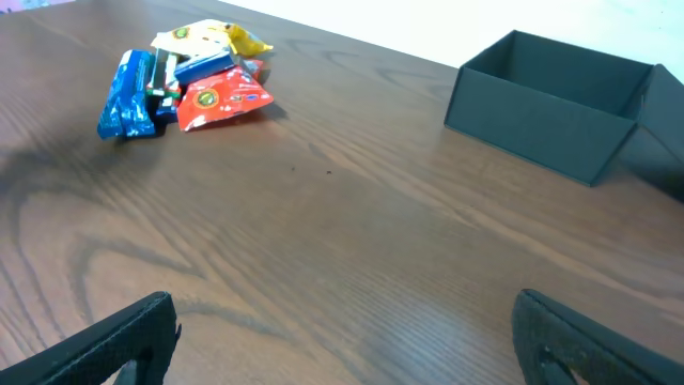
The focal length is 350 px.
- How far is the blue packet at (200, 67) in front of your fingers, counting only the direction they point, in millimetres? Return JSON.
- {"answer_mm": 389}
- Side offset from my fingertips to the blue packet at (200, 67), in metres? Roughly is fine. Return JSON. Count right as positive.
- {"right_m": -0.18}
